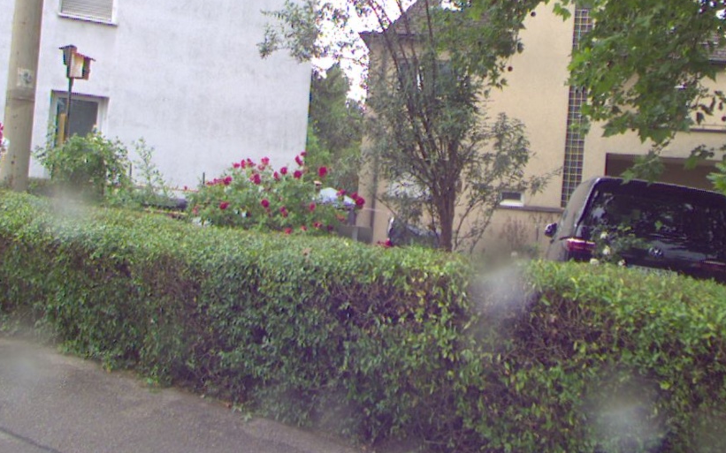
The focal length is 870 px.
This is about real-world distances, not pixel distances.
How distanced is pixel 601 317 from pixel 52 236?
155 inches

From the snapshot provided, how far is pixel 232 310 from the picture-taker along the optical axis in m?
5.19

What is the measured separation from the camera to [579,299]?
4.07 meters

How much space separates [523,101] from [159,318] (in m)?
22.3

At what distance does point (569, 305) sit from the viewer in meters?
4.23

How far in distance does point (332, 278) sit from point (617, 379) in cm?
162

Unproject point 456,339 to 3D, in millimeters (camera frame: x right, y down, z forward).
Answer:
(467, 544, 4384)

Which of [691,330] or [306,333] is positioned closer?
[691,330]

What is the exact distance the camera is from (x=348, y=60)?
7.09m

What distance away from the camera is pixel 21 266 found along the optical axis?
642 centimetres

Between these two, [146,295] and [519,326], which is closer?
[519,326]

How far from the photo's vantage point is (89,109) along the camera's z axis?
1419 cm

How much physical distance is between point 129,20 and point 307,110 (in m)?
3.39

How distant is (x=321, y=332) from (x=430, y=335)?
701 millimetres

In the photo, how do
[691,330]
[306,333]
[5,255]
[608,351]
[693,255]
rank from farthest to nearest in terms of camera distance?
[693,255]
[5,255]
[306,333]
[608,351]
[691,330]

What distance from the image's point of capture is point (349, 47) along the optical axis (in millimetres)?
7090

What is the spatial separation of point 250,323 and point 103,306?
1347mm

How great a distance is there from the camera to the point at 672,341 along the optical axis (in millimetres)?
3845

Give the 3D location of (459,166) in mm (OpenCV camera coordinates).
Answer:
(858, -515, 7793)

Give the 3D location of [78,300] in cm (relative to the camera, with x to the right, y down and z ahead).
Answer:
(-202, 51, 615)

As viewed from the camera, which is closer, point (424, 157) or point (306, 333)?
point (306, 333)

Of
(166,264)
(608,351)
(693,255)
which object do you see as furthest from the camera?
(693,255)

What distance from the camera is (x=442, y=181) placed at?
7.08 m
